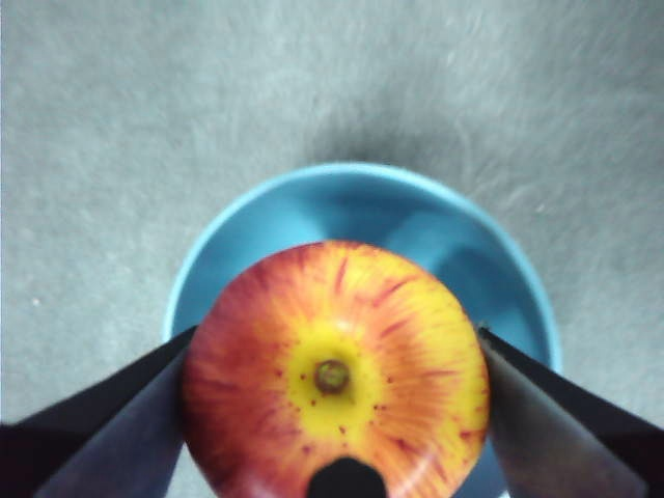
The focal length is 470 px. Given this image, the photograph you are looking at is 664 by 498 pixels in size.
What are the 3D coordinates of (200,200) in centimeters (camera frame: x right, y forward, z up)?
(-6.2, 20.9, 2.1)

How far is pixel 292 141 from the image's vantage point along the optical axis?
0.199 metres

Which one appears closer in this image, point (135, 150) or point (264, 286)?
point (264, 286)

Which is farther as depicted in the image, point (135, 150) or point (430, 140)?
point (135, 150)

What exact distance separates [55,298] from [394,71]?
0.190 m

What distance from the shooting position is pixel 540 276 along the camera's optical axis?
0.597 ft

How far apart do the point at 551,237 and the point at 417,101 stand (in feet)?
0.245

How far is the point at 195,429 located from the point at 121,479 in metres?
0.015

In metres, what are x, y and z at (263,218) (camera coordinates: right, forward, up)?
(-0.026, 0.159, 0.010)

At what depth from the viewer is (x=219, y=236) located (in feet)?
0.494

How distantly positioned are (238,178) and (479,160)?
10.2 cm

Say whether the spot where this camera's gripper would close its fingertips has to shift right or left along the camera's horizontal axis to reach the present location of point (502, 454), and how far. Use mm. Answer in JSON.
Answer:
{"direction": "right", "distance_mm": 38}

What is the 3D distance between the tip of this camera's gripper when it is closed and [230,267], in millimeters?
54

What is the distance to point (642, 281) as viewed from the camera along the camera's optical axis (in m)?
0.175

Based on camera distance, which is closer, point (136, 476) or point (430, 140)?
point (136, 476)

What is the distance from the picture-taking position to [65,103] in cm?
22.1

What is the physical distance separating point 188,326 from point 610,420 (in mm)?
124

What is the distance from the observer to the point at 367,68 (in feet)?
0.627

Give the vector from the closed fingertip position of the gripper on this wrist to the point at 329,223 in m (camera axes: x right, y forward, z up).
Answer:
(-0.004, 0.042, 0.035)

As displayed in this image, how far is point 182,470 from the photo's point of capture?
8.53 inches

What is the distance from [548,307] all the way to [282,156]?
0.121 metres

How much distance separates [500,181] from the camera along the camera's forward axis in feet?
0.600

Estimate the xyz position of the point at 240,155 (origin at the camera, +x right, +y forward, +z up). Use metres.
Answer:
(-0.044, 0.204, 0.040)

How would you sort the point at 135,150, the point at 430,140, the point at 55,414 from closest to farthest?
the point at 55,414 → the point at 430,140 → the point at 135,150

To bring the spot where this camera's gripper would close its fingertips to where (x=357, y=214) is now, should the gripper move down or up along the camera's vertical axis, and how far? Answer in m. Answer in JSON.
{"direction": "up", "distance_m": 0.038}

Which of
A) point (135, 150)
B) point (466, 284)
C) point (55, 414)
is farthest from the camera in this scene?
point (135, 150)

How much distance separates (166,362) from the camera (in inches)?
4.06
